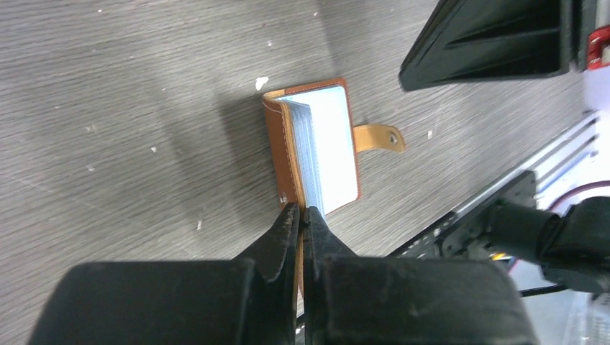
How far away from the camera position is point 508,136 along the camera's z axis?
1.270 ft

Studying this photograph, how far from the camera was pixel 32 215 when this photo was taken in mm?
164

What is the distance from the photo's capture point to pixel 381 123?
10.37 inches

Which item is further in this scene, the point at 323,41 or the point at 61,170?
the point at 323,41

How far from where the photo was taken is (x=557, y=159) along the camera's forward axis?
460 mm

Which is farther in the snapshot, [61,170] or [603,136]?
[603,136]

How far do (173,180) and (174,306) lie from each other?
180 mm

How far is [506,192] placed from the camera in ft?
1.265

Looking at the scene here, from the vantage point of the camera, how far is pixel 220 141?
8.17 inches

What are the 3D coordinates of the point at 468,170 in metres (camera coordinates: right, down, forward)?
(0.188, -0.004, 0.354)

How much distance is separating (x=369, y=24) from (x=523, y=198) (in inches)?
12.78

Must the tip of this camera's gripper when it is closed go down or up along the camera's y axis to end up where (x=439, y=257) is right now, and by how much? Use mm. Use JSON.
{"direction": "down", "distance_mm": 76}

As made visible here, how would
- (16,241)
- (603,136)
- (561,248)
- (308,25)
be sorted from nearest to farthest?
1. (16,241)
2. (308,25)
3. (561,248)
4. (603,136)

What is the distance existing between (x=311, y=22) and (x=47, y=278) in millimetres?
232

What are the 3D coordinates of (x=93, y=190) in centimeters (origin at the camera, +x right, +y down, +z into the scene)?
(-12.1, 0.9, 17.5)

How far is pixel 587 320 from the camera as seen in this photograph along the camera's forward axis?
0.628 m

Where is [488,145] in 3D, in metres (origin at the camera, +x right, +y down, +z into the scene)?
(0.217, -0.034, 0.366)

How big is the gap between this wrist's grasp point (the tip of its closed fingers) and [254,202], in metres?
0.085

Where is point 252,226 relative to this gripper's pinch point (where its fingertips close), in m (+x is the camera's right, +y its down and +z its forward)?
(-0.036, 0.020, 0.080)

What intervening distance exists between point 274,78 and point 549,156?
44.6 centimetres

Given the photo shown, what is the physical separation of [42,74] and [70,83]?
0.012 m

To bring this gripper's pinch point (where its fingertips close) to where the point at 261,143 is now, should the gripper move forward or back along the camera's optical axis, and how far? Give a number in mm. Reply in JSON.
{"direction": "forward", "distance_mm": 73}

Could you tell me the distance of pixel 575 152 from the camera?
488 mm

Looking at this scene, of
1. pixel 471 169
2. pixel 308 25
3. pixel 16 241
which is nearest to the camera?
pixel 16 241

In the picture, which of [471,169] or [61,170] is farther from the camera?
[471,169]

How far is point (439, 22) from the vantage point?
15.6 centimetres
